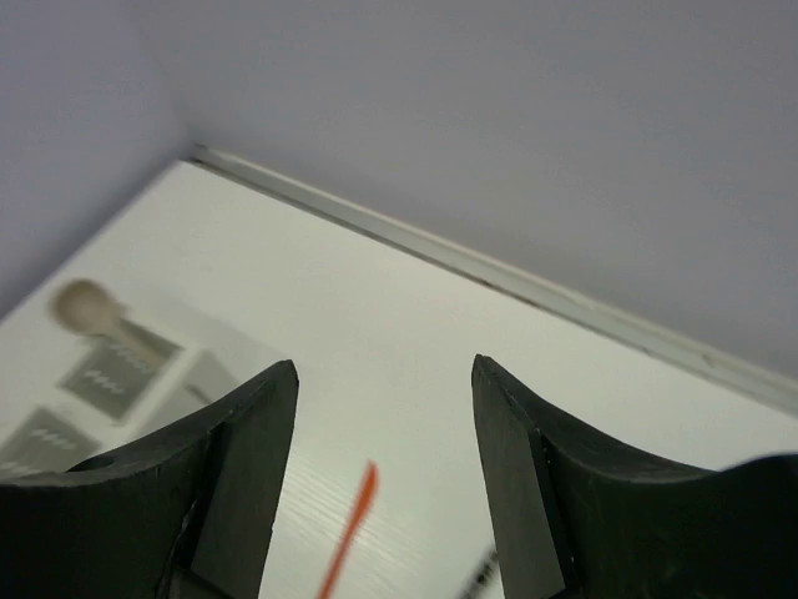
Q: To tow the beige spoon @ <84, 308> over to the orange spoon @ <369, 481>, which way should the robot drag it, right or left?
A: Right
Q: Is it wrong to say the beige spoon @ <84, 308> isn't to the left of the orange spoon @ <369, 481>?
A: Yes
